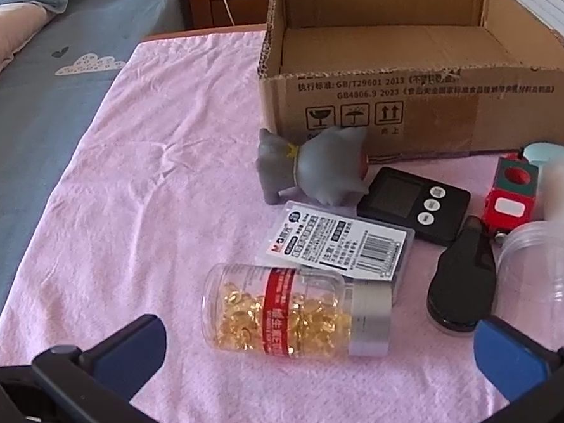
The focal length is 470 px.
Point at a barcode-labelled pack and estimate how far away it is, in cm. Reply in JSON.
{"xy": [310, 237], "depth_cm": 29.3}
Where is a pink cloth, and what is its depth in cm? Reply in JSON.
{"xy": [155, 197], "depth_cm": 34.0}
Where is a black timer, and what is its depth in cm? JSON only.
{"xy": [426, 206], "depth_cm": 31.2}
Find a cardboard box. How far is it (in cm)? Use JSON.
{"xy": [426, 83], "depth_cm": 31.3}
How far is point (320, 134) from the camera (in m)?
0.325
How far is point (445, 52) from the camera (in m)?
0.467
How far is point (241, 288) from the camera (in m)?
0.224
